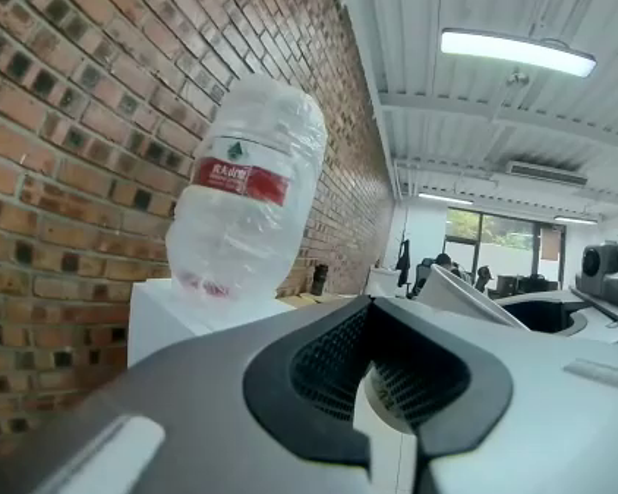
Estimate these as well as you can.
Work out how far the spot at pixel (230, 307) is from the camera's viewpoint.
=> 395 millimeters
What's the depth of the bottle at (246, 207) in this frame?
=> 367 millimeters
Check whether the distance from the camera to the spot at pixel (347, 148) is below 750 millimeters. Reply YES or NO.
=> NO
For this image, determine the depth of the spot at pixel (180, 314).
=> 358 millimeters
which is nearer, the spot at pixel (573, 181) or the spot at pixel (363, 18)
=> The spot at pixel (363, 18)
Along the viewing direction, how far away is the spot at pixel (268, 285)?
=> 447 millimeters
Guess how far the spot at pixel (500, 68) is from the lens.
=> 1092 millimeters
